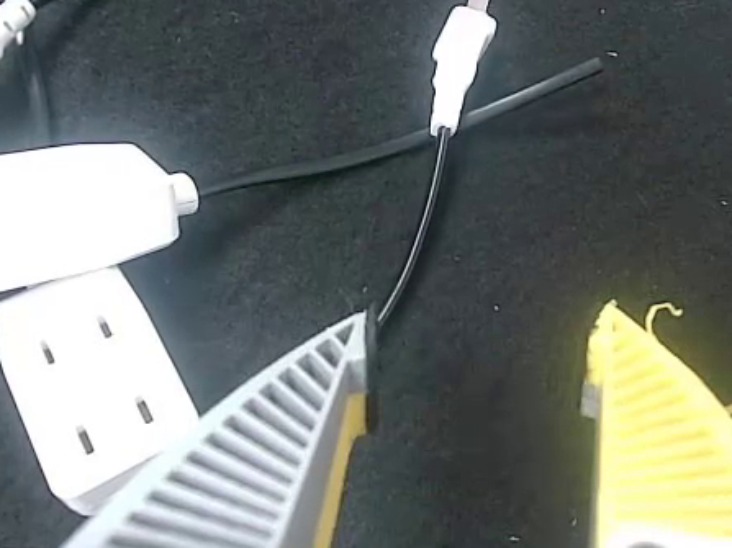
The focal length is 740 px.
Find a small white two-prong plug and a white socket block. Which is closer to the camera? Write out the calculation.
Small white two-prong plug: pixel (462, 56), depth ~ 22.7 cm
White socket block: pixel (87, 385), depth ~ 15.5 cm
Depths: 15.5 < 22.7
Answer: white socket block
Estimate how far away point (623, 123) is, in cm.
24.4
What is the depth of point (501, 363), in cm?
19.3
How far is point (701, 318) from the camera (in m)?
0.210
